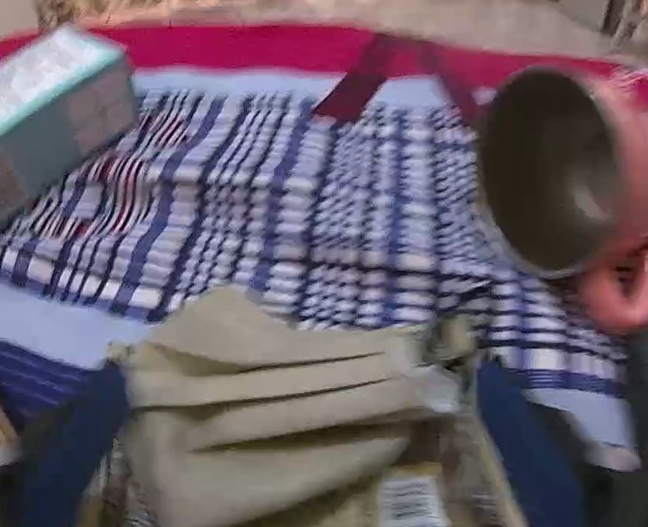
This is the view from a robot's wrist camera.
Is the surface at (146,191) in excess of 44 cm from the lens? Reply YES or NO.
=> NO
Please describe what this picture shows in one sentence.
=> A creased beige item with a barcode label lies between two dark blue gripper fingers, with a pink mug and a teal-edged box on a checked cloth beyond it.
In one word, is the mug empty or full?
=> Empty
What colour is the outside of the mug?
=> Pink
